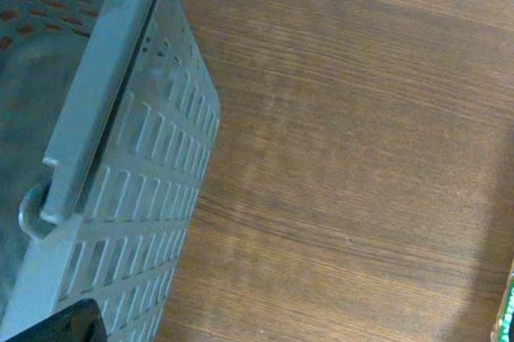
### How much left-right adjustment before the fingers are lined up with the grey basket near (82, 190)? Roughly is fine. Tell me briefly.
Best guess: 8 cm left.

